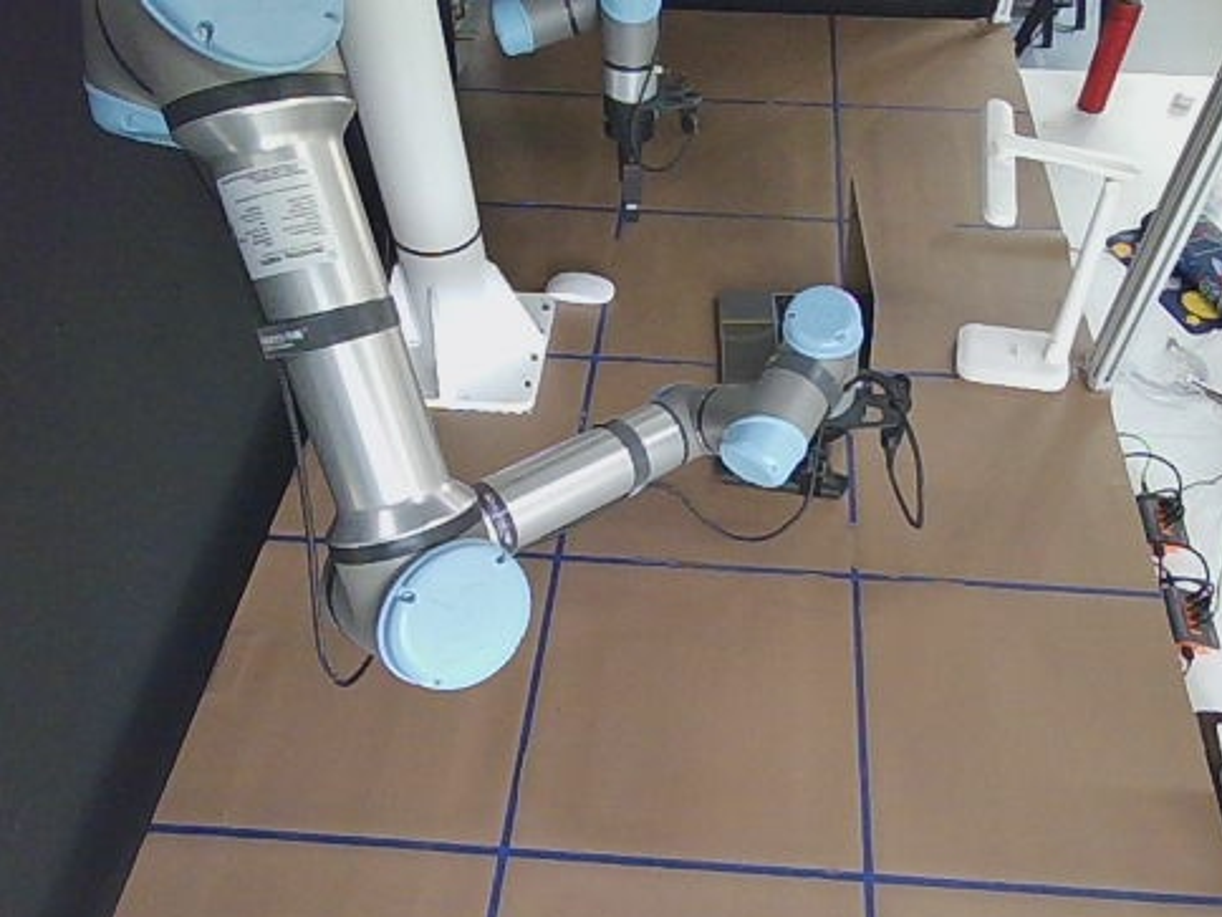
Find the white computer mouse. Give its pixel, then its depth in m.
(574, 286), 1.553 m
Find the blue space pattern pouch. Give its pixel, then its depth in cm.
(1213, 284), 172.0 cm
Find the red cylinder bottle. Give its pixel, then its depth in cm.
(1114, 41), 201.2 cm
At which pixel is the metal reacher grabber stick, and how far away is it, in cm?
(1180, 370), 162.2 cm
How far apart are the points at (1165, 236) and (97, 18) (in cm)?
119.3
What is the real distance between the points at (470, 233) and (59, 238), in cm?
50.3
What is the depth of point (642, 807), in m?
1.056
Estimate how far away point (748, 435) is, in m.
0.885
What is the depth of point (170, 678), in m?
1.240
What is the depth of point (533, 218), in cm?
170.1
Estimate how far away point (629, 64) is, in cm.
124.5
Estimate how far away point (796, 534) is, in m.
1.278
